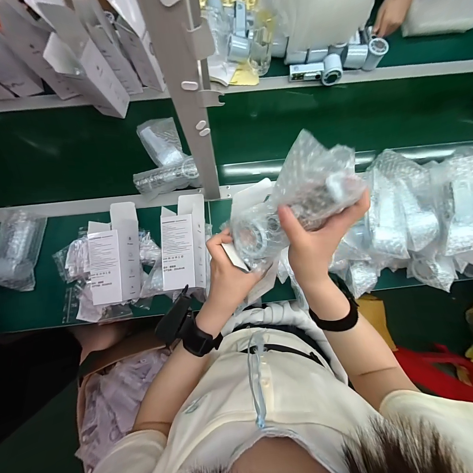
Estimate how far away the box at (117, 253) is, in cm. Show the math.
Endpoints: (112, 204), (118, 303)
Actual size ≈ 24.1 cm
Size in the image = sqrt((118 - 112)^2 + (303 - 204)^2) = 99 px
Focal length ≈ 210 px
Depth = focal length * actual size / size in the image = 210 * 24.1 / 99 = 51.1 cm
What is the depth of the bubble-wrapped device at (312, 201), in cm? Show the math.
Endpoints: (347, 146), (249, 269)
Actual size ≈ 18.6 cm
Size in the image = sqrt((347 - 249)^2 + (269 - 146)^2) = 157 px
Depth = focal length * actual size / size in the image = 210 * 18.6 / 157 = 24.9 cm
